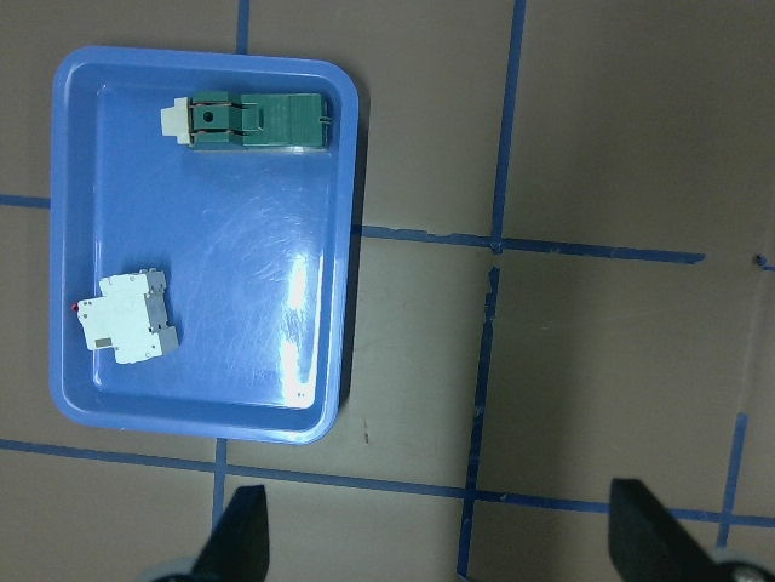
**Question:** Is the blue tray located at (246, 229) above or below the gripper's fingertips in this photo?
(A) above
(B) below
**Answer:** (A)

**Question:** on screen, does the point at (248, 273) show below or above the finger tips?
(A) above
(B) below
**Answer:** (A)

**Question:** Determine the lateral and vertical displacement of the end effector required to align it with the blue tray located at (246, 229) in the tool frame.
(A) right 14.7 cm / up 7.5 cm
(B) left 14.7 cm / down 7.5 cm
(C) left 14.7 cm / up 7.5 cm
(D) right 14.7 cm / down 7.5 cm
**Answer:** (C)

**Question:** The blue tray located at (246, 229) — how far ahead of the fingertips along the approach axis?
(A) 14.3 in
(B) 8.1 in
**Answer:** (A)

